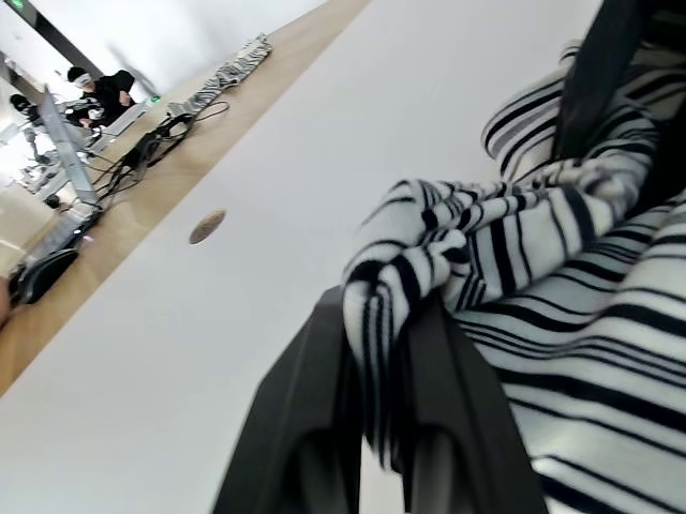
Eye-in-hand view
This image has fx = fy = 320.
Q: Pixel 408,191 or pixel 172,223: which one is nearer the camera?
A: pixel 408,191
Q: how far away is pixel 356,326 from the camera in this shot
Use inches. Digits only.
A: 2.5
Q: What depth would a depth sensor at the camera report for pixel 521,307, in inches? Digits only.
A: 3.7
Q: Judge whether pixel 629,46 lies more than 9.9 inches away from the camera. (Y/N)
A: N
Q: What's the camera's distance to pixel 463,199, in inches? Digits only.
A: 3.4
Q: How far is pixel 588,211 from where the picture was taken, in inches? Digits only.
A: 3.8
